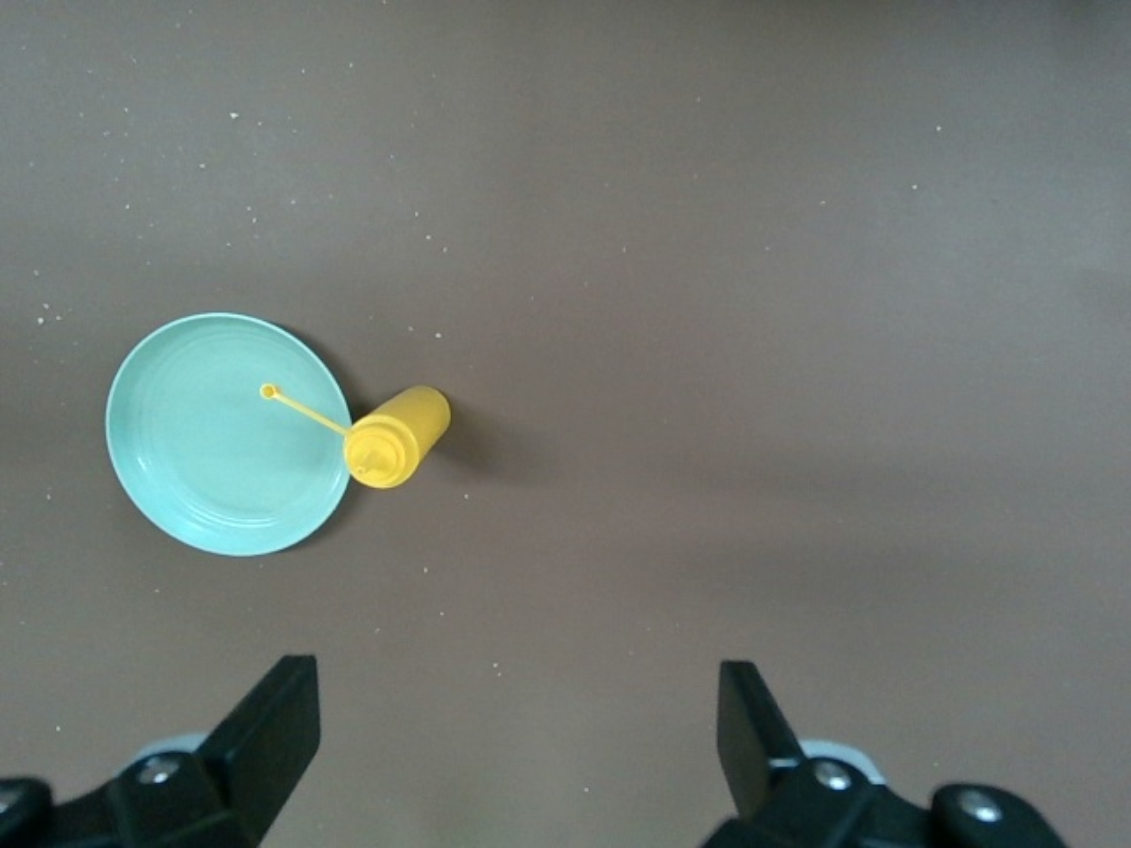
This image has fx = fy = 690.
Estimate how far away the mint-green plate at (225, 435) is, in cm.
56.9
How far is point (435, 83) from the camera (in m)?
0.519
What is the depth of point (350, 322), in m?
0.552
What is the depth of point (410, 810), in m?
0.638
